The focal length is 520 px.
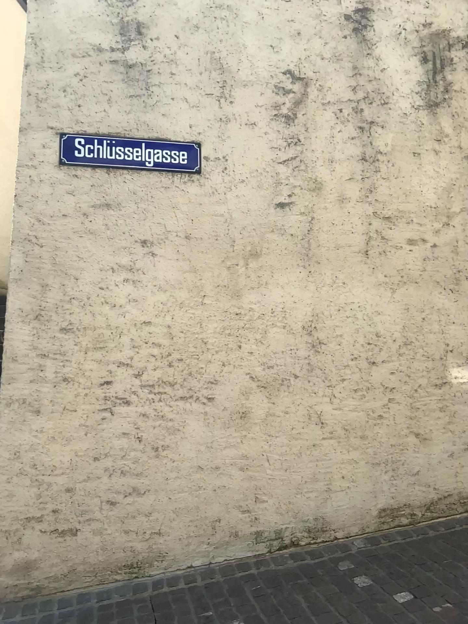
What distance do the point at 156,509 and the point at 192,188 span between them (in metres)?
2.04

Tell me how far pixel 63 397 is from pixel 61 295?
2.03 ft

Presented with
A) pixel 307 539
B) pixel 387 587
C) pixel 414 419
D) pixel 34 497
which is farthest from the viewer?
pixel 414 419

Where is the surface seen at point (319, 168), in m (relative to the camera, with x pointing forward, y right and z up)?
(3.64, 0.59, 0.99)

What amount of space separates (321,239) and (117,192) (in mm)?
1395

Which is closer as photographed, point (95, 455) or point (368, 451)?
point (95, 455)

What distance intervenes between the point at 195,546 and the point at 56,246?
2009 millimetres

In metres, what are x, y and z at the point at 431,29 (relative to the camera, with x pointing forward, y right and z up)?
(3.97, 1.50, 2.14)

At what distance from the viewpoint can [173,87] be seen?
11.6 ft

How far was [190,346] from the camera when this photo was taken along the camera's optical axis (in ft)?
10.8

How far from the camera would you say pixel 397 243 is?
368 cm

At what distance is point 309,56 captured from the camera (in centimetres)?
375

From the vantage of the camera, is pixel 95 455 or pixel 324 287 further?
pixel 324 287

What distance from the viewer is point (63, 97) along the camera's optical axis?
337cm

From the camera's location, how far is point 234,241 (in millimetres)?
3447

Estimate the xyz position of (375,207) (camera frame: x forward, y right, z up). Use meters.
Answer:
(3.68, 0.99, 0.73)

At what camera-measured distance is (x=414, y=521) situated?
3422mm

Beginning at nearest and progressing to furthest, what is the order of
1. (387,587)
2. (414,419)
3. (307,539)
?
1. (387,587)
2. (307,539)
3. (414,419)

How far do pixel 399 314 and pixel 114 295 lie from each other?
1933 millimetres

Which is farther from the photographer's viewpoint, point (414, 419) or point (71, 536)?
point (414, 419)

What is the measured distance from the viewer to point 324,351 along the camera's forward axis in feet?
11.4

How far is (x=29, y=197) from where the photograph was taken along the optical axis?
3.23 metres

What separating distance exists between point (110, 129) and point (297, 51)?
1.48 meters
